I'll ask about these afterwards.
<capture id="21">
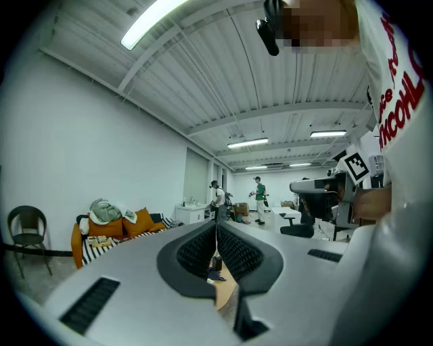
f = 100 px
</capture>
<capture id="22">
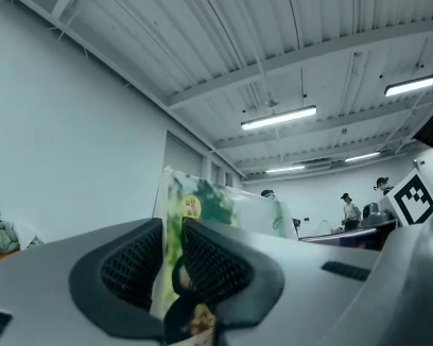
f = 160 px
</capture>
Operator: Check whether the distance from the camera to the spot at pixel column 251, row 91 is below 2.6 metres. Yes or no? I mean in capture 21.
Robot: yes
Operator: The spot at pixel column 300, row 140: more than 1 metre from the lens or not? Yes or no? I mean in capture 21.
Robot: yes
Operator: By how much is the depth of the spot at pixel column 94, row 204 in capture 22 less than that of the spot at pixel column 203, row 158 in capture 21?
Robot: 2.84 metres
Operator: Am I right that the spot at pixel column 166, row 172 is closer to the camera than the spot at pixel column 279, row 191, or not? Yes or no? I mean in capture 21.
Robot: yes
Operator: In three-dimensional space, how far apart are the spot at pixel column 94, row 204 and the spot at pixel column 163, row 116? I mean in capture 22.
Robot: 1.79 metres
